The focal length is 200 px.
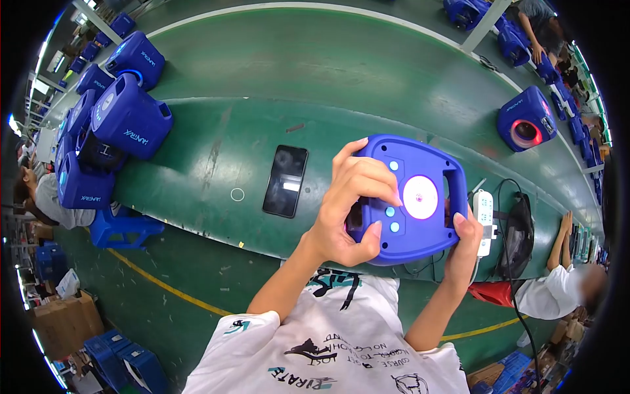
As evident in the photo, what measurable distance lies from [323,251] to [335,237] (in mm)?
37

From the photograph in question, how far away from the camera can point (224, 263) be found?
1222 millimetres

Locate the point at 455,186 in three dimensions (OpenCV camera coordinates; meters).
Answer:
(0.207, -0.021, 0.232)

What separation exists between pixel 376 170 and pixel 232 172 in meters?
0.396

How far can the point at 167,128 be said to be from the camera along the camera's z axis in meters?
0.477

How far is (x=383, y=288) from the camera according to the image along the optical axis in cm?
51.8

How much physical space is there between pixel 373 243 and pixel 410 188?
88mm

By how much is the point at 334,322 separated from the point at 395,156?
0.331 meters

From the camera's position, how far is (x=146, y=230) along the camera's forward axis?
1112mm

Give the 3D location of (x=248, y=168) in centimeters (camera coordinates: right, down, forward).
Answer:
(-15.4, -8.1, 48.1)

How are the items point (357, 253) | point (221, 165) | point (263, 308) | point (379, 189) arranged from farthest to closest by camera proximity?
point (221, 165)
point (263, 308)
point (357, 253)
point (379, 189)

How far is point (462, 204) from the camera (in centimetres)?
22.0

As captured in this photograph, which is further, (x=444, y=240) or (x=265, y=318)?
(x=265, y=318)

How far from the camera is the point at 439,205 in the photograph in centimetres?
21.9

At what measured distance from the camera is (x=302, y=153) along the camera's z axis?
462 mm

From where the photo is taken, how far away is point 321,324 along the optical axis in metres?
0.333

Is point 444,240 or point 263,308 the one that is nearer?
point 444,240

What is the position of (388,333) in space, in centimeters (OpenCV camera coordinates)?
(15.7, 26.6, 31.8)

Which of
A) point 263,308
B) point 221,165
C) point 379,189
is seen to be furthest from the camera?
point 221,165

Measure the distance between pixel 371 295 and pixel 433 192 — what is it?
1.213 feet

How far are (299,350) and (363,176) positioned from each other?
0.275 m

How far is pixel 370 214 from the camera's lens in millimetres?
211
